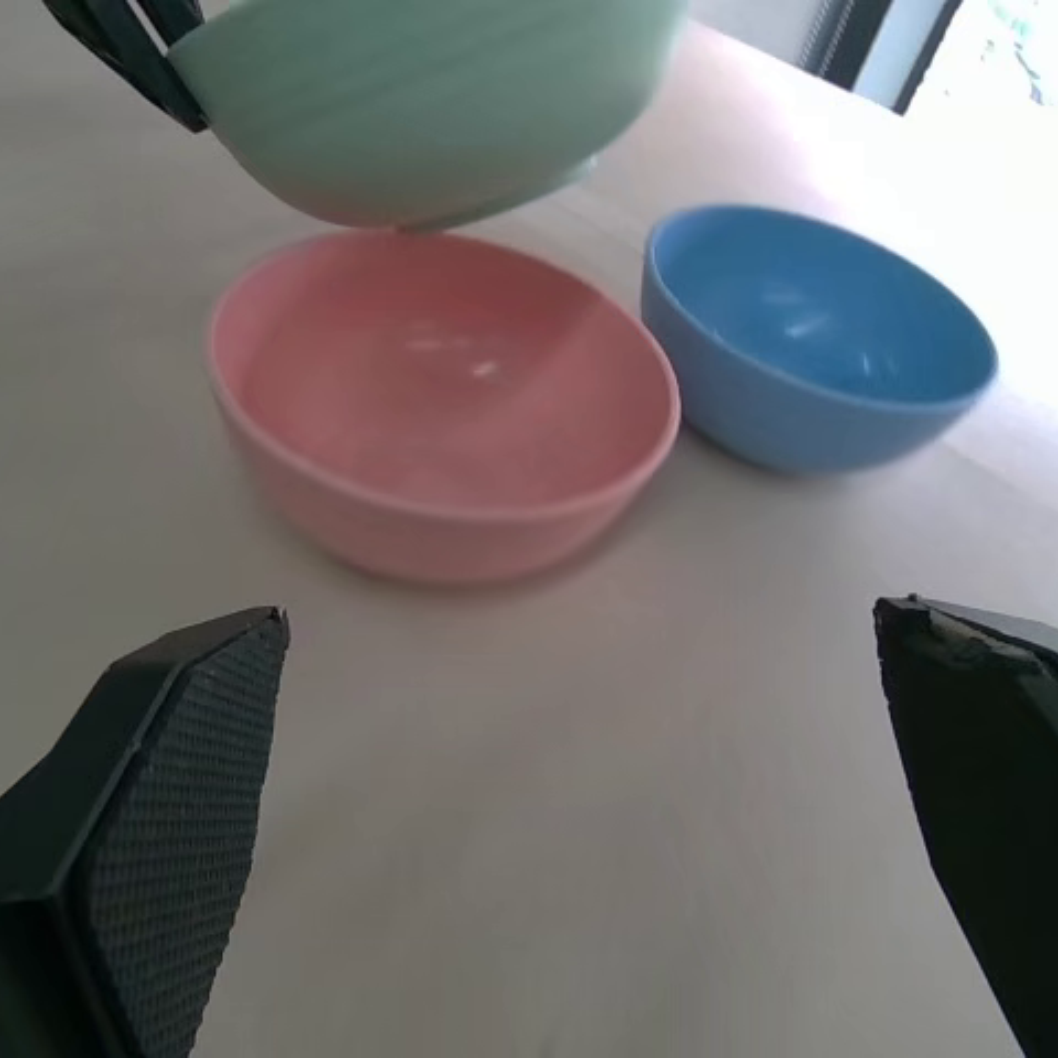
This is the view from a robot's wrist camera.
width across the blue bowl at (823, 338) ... 113mm
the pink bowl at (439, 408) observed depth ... 286mm
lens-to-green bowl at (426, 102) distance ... 187mm
